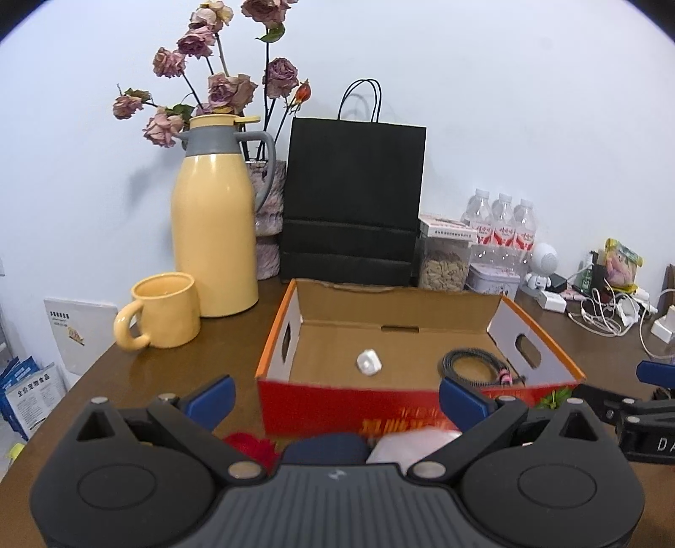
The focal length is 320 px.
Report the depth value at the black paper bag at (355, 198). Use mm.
approximately 557 mm

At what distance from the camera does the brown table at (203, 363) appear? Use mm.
approximately 363 mm

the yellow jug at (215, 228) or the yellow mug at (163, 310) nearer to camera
the yellow mug

